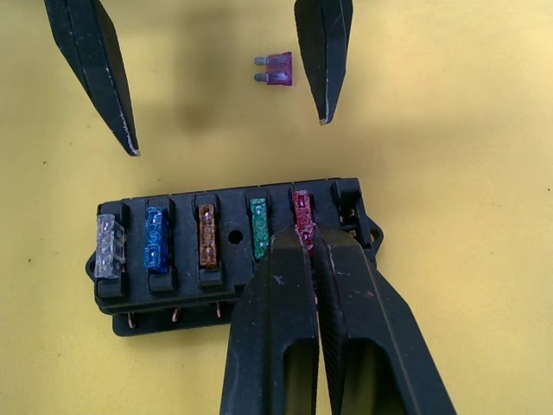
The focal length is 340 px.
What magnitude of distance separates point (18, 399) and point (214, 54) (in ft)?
0.55

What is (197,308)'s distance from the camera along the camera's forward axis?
0.12 metres

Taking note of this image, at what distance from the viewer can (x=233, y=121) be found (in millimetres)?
163

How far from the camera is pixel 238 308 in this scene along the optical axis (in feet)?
0.22

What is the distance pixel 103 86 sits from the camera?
0.11 meters

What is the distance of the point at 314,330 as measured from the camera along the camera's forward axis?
5.9cm

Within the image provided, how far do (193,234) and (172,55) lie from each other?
0.11 meters

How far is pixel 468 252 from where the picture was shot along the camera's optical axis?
145 mm

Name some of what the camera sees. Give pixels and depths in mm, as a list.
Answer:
- translucent purple fuse (278, 69): 163 mm

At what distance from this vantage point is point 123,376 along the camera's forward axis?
12.3 cm

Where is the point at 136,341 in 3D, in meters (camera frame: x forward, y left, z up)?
(0.128, 0.053, -0.051)

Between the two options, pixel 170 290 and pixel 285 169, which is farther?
pixel 285 169

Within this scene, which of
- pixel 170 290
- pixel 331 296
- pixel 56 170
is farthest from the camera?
pixel 56 170

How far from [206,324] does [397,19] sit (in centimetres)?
18.7

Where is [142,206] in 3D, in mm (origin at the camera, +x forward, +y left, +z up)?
(119, 47, 0)

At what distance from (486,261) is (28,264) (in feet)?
0.62

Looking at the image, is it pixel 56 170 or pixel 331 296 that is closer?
pixel 331 296

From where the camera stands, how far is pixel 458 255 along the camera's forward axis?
144 millimetres
